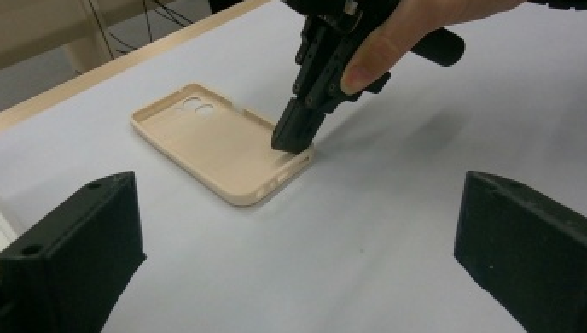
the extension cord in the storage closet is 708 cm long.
<question>Which of the surface at (364, 257) and the surface at (267, 36) is at the greater distance from the camera?</question>
<answer>The surface at (267, 36).</answer>
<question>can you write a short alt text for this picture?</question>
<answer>a hand holds a black gripper tool against a beige phone case on a white table.</answer>
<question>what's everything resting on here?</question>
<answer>a white tabletop</answer>
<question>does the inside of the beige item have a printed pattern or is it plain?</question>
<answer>it looks plain, with no printed pattern.</answer>
<question>Figure out whether the phone case at (222, 139) or the surface at (169, 19) is nearer the camera.</question>
<answer>The phone case at (222, 139).</answer>
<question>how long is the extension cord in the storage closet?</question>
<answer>708 cm</answer>
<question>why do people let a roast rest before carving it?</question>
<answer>resting helps the meat hold onto its juices when it's cut.</answer>
<question>What's the length of the vector from the surface at (531, 185) to the phone case at (222, 139) (centimeters)? Round it.</question>
<answer>22 centimetres.</answer>
